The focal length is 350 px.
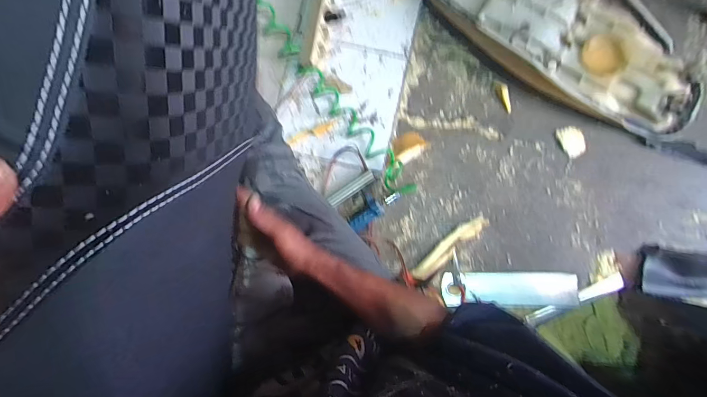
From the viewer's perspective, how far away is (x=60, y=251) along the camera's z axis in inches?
6.93

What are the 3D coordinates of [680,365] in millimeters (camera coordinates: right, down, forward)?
(653, 333, 699)

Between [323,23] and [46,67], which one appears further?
[323,23]

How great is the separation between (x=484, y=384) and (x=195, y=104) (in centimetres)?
31.1

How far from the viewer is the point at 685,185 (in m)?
0.798

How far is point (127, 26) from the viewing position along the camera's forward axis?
6.44 inches

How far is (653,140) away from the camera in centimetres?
79.4

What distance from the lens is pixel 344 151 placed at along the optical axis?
0.842m

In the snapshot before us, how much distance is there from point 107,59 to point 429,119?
782mm

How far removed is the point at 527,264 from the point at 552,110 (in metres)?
0.369

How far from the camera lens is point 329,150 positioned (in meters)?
0.860

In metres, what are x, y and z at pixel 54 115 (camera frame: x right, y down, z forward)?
(-0.136, -0.038, 0.159)

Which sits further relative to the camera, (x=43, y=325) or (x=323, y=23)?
(x=323, y=23)

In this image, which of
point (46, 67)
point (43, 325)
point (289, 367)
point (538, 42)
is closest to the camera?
point (46, 67)

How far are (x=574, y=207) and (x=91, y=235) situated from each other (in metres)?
0.914

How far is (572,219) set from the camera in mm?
820

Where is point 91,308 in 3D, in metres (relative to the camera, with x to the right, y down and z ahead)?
(-0.151, 0.063, 0.201)

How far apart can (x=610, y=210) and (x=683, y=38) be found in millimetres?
457

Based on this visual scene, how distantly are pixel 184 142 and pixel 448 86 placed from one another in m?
0.784

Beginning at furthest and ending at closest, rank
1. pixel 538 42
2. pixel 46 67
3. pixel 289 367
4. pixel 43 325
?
pixel 538 42 > pixel 289 367 > pixel 43 325 > pixel 46 67

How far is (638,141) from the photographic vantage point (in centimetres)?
80.5

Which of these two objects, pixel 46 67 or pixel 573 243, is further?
pixel 573 243

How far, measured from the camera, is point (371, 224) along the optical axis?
0.851 meters
